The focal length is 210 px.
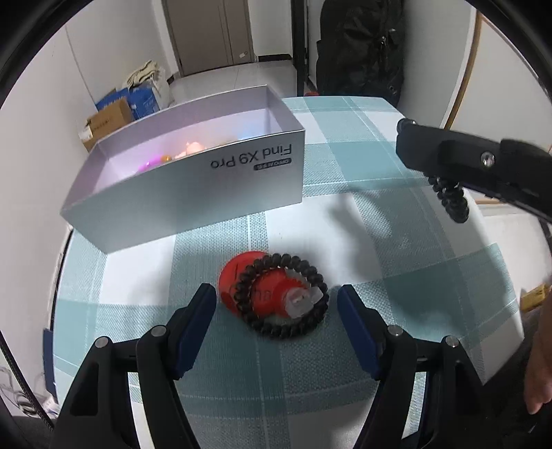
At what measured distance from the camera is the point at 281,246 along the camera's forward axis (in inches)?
5.58

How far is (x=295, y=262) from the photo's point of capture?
12.5 cm

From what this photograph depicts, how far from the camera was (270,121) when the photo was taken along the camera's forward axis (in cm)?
18.7

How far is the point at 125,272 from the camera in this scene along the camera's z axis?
13.7 cm

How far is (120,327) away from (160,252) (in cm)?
6.7

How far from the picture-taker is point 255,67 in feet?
5.242

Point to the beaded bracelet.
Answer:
[281,294]

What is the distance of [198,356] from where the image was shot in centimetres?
10.6

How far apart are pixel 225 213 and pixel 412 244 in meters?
0.140

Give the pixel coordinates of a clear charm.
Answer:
(300, 301)

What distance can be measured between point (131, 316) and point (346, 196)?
18.7 cm

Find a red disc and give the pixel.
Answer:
(229,277)

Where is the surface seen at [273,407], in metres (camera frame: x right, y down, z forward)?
(-0.001, 0.094, 0.088)

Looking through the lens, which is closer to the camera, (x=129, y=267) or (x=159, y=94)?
(x=129, y=267)

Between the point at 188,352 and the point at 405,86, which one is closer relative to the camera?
the point at 188,352

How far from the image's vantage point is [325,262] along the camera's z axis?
0.438 ft

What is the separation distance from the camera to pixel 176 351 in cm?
6.3

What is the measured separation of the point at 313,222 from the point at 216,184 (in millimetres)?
72

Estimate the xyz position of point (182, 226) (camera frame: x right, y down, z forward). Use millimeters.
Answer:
(-70, -7, 148)

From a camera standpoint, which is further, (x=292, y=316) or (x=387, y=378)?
(x=292, y=316)
